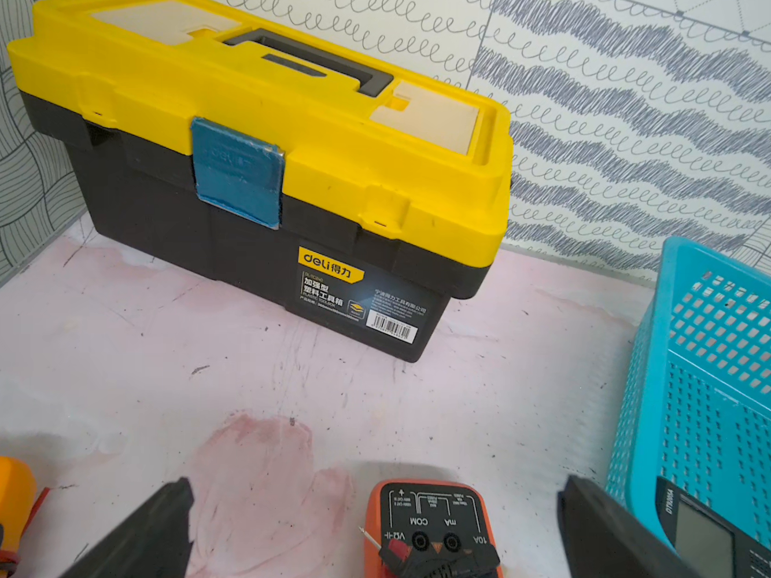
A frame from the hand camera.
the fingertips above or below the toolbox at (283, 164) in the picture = below
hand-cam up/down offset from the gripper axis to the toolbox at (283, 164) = 0.04 m up
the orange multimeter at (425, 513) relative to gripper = 0.03 m right, 0.13 m down, 0.09 m forward
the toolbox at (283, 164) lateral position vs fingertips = 0.06 m left
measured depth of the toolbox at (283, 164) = 0.25 m
